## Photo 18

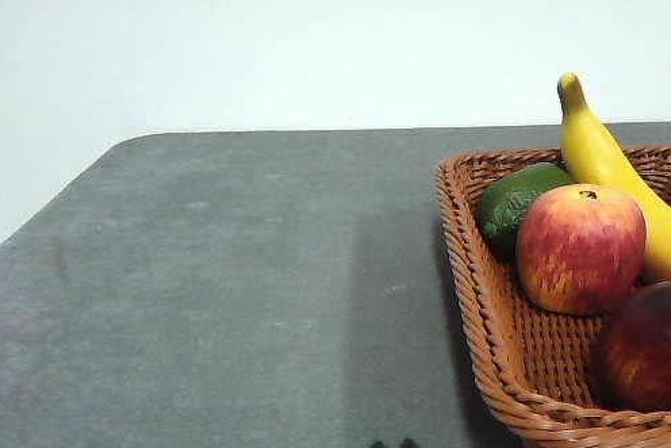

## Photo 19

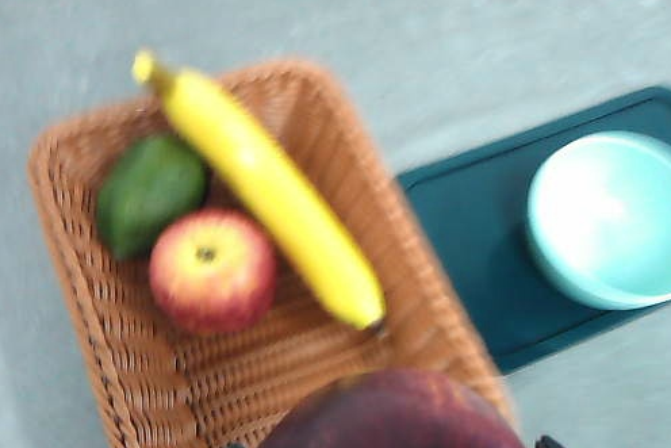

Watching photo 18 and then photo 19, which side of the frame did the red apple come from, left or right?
Right
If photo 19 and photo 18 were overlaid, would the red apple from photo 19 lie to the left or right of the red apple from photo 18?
Left
